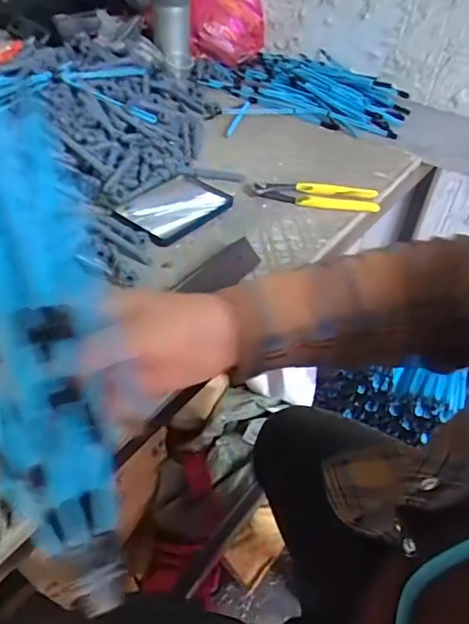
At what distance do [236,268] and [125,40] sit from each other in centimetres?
55.4

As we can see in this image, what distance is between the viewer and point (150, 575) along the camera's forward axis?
0.97 m

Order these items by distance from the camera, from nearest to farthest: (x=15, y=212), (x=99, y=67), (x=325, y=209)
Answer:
(x=15, y=212)
(x=325, y=209)
(x=99, y=67)

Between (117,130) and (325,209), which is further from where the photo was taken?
(117,130)

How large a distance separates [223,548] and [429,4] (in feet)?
3.45

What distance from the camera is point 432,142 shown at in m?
0.77

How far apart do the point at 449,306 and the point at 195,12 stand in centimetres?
81.6

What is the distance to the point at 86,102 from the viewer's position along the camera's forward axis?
0.70m

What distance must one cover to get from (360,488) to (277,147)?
0.49 meters

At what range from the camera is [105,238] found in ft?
1.81

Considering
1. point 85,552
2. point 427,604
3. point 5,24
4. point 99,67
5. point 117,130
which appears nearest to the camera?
point 85,552

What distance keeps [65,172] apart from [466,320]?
1.592 feet

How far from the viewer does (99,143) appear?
25.17 inches

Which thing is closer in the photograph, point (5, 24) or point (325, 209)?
point (325, 209)

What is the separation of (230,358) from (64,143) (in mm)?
427

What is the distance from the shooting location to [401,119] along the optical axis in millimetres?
796

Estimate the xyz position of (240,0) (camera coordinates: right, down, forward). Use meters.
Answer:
(0.012, -0.598, 0.940)

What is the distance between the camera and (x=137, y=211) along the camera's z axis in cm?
61.1

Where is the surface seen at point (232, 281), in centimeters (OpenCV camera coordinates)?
(-0.2, -3.3, 53.2)

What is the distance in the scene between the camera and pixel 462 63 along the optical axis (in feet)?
2.54

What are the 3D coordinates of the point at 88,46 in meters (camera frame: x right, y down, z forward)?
(-0.246, -0.446, 0.820)

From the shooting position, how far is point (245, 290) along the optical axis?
1.067 ft

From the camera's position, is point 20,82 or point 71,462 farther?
point 20,82
